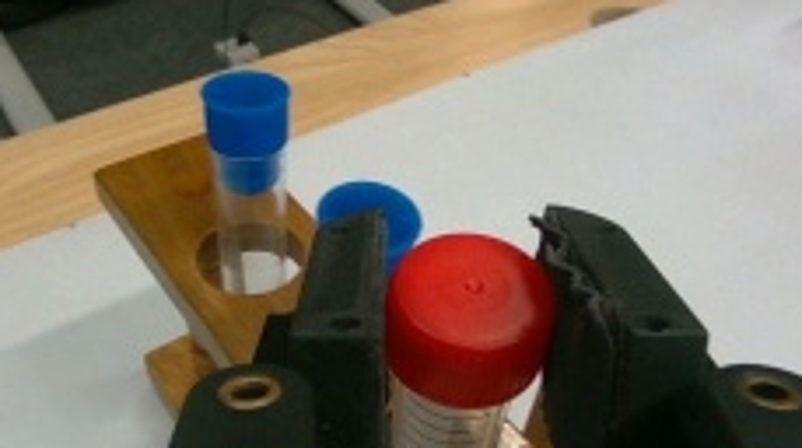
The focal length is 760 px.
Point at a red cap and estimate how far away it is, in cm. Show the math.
Pixel: (467, 292)
Endpoints: (469, 236), (469, 407)
Size in pixels = 407 - 236 = 171 px
True size ≈ 2.1 cm
Depth = focal length × true size / size in pixels = 760 × 2.1 / 171 = 9.3 cm
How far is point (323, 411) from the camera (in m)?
0.076
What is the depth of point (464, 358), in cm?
8.6
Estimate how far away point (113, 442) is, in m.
0.224
